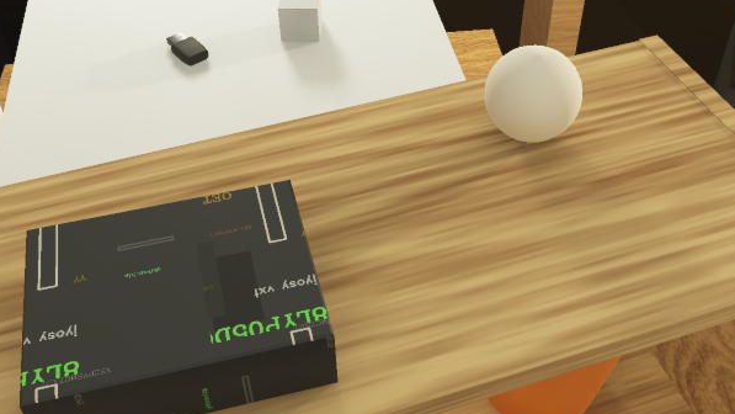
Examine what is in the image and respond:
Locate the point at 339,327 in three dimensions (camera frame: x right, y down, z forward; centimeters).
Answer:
(-1.0, 4.1, 29.8)

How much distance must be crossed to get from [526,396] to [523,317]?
137mm

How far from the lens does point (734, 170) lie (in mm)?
349

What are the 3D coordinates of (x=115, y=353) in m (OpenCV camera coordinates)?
(-0.075, 0.044, 0.260)

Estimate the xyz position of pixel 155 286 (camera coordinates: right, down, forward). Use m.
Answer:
(-0.068, 0.025, 0.278)

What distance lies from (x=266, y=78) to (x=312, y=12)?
0.06 m

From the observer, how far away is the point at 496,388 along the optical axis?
287 millimetres

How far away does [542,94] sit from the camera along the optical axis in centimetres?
33.4

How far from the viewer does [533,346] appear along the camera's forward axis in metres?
0.29

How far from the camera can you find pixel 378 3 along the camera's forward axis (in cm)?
64.0

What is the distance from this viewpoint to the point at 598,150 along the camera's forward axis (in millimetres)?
359

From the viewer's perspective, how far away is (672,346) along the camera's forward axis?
458mm

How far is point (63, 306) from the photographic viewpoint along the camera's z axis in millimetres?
273

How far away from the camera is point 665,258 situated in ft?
1.04
